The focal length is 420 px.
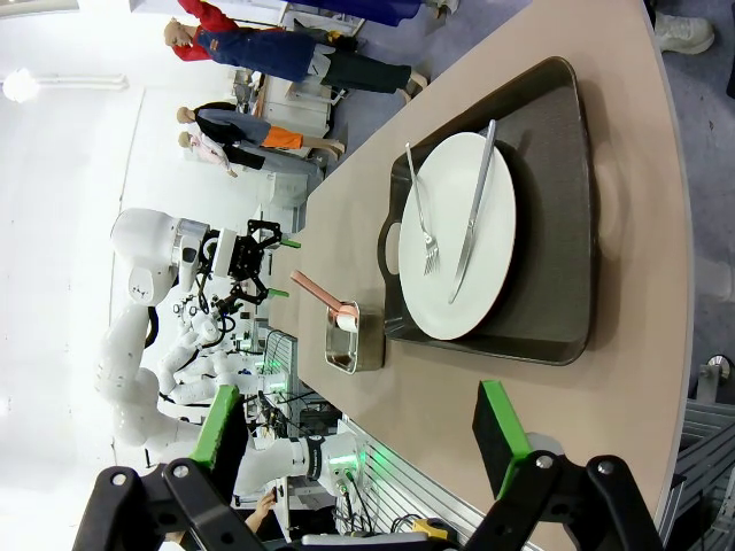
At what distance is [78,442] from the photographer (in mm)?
4291

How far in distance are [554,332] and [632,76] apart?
24.8 centimetres

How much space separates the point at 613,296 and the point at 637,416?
0.101 metres

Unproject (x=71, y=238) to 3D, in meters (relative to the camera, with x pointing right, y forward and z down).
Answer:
(-3.908, 4.492, -0.588)

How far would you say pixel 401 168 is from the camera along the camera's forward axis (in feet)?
2.143

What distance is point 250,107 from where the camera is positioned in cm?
386.9

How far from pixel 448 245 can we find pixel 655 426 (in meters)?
0.339

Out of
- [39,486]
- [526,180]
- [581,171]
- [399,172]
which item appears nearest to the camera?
[581,171]

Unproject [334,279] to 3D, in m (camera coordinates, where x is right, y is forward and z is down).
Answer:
(-0.083, 1.016, -0.008)

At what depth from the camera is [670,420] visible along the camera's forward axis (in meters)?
0.239

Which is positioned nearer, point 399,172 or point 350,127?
point 399,172

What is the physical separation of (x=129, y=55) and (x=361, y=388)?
18.495ft

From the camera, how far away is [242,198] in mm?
5547

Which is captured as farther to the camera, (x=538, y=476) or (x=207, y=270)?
(x=207, y=270)

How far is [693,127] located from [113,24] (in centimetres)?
557.5

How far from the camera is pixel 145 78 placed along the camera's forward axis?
4.744 meters

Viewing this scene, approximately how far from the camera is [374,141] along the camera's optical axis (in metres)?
0.841

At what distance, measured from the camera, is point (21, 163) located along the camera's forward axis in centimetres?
412.8

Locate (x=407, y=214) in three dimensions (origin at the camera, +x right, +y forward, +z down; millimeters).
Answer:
(58, 620, -104)

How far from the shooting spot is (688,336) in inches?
9.38

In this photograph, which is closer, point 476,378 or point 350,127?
point 476,378

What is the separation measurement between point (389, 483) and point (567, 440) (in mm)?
726

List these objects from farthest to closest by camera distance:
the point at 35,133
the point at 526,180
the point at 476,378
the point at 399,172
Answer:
the point at 35,133, the point at 399,172, the point at 476,378, the point at 526,180
